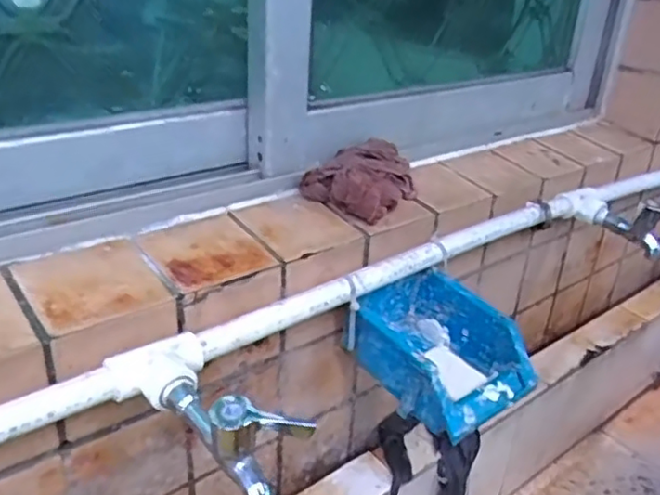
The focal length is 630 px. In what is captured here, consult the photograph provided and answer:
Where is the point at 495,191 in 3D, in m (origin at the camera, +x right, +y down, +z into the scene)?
(0.205, -0.069, 0.775)

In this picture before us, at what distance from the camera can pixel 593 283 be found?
3.456ft

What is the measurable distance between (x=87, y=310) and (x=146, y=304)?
4.3 cm

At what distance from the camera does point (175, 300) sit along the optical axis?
0.52 meters

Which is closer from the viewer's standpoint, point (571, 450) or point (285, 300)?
point (285, 300)

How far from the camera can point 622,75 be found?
1.00m

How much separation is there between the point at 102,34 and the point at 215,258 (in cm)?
22.5

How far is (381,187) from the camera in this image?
2.143 feet

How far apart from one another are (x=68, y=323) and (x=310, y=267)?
22.6cm

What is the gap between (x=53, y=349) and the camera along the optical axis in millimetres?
464

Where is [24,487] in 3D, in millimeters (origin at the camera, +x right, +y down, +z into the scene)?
(-237, 186, 489)

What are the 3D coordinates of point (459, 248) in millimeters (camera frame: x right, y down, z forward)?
(147, 1, 710)

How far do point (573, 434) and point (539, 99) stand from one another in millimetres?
566

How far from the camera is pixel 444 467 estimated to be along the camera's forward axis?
2.444ft

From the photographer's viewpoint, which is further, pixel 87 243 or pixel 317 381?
pixel 317 381

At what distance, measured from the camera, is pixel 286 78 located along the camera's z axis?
63.9 centimetres

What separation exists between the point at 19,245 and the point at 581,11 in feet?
3.17

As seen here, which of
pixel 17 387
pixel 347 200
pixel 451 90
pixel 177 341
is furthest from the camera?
pixel 451 90

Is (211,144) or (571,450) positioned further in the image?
(571,450)

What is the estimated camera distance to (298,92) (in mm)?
656

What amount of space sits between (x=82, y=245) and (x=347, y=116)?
12.57 inches

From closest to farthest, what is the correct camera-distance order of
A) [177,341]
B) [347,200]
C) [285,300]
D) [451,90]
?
[177,341], [285,300], [347,200], [451,90]

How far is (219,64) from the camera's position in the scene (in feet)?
2.07
